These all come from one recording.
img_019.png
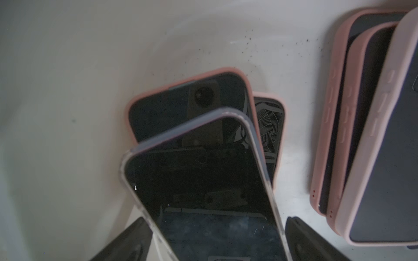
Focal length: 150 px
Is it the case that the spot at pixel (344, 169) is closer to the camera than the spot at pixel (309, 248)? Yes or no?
No.
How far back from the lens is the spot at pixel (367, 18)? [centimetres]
9.1 cm.
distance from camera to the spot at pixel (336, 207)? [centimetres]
11.4 cm.
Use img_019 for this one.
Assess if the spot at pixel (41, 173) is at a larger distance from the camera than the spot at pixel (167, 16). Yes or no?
Yes.
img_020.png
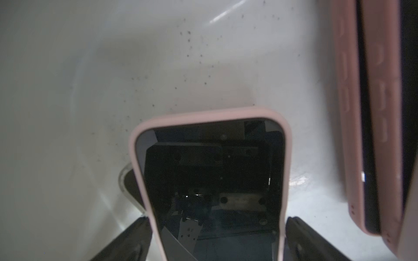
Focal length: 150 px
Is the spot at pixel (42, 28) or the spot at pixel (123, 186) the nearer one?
The spot at pixel (42, 28).
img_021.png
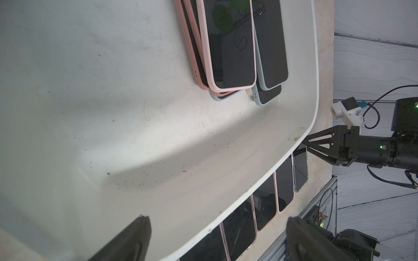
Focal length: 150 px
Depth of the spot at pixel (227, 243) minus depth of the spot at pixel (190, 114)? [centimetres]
5.2 cm.
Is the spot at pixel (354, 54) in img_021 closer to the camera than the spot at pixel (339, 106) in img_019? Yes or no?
No.
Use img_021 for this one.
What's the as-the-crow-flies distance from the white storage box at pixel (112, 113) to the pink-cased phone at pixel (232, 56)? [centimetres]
14.5 cm.
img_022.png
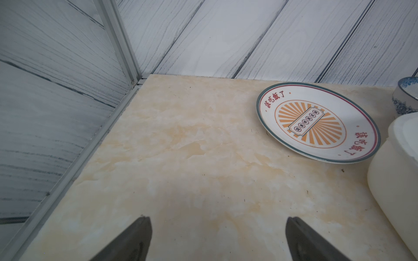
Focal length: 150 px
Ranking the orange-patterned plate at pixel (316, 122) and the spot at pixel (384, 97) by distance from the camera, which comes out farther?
The spot at pixel (384, 97).
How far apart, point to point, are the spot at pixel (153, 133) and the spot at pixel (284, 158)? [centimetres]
21.6 cm.
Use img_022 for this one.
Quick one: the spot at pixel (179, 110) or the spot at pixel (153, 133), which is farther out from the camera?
The spot at pixel (179, 110).
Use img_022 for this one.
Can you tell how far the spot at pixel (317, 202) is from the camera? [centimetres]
18.5 cm.
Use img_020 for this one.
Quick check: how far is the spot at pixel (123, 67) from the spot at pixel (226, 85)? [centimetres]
5.3 cm.
